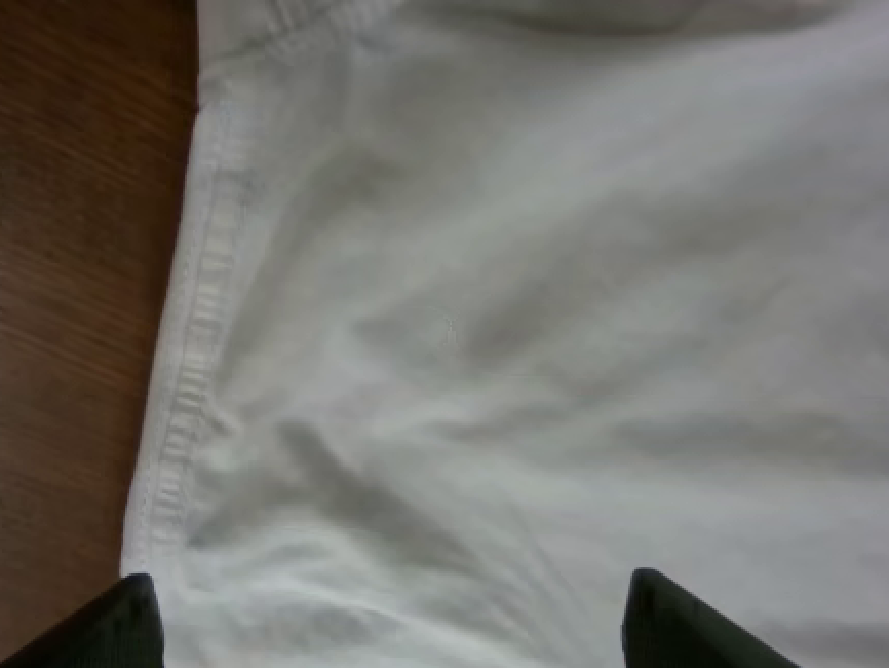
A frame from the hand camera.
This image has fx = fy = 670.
**Question:** how far do I still have to push forward to be even with the stitched hem seen at (202, 309)
In inches, please.
**Answer:** 2.6 inches.

**Question:** Whether the stitched hem seen at (202, 309) is to the gripper's right. Write 1 for yes and 0 for no.
**Answer:** 0

**Question:** In the wrist cam view, is the stitched hem seen at (202, 309) up or down from where the gripper points, and by how much, in inches?
**Answer:** Up by 0.8 inches.

